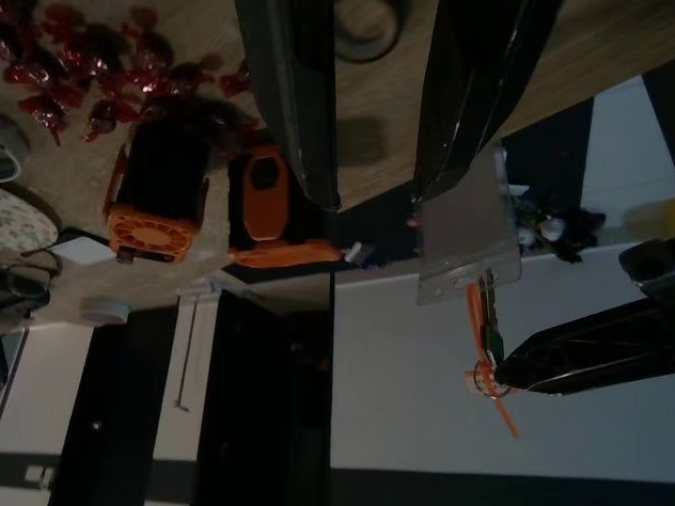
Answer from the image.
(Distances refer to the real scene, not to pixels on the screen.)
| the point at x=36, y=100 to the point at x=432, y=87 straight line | 32.0 cm |
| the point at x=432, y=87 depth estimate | 8.5 cm |
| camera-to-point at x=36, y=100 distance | 29.5 cm |
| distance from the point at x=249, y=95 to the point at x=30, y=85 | 14.7 cm |
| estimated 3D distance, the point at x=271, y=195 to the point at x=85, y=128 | 16.0 cm |
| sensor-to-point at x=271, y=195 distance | 30.7 cm |
